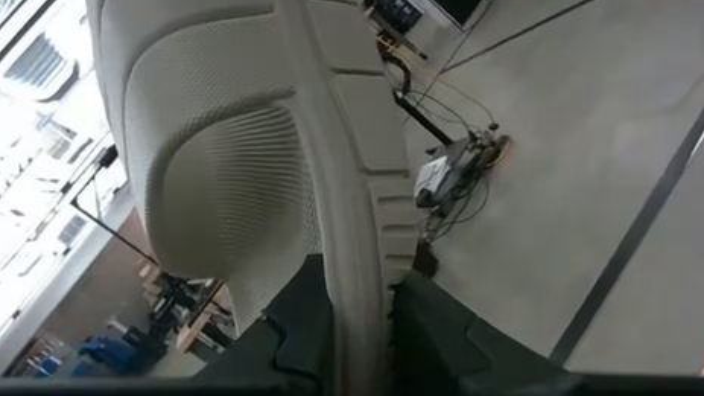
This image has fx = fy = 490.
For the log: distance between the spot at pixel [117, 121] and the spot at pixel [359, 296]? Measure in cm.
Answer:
~6.7cm
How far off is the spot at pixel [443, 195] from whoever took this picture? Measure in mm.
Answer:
~3053mm
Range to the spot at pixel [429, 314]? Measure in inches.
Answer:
~3.0in
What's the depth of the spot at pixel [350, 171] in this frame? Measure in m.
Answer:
~0.088m
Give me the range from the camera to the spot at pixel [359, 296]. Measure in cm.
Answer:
~8.4cm
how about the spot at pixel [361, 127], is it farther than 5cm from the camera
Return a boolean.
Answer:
true
